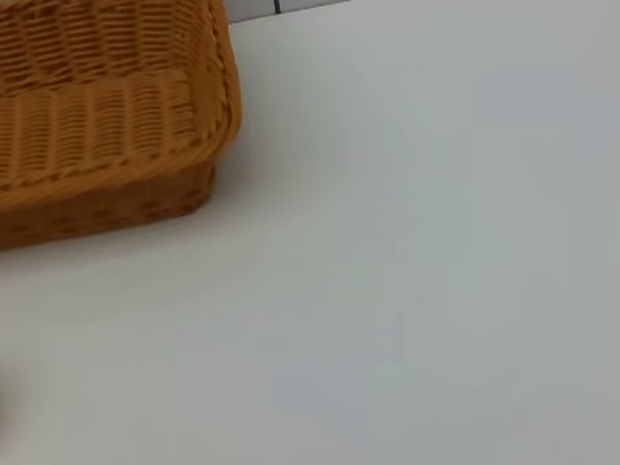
Need depth of the spot at x=100, y=8 from the camera.
a) 34.5 centimetres
b) 62.5 centimetres

b

The spot at x=521, y=314 and the spot at x=471, y=98: distance?
a) 17.8 centimetres
b) 3.1 centimetres
c) 5.5 centimetres
d) 9.9 centimetres

a

Range to the spot at x=471, y=98?
a) 151.6 centimetres
b) 95.3 centimetres
c) 37.7 centimetres
d) 59.9 centimetres

d

